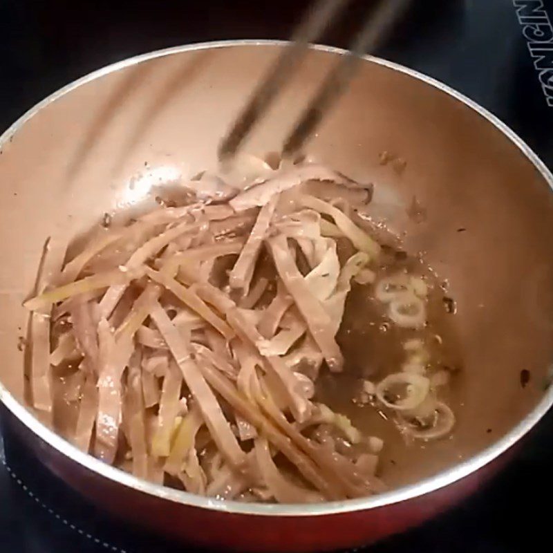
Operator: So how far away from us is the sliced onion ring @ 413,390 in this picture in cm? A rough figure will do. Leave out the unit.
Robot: 52
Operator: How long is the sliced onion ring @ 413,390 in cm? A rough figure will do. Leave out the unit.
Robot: 2
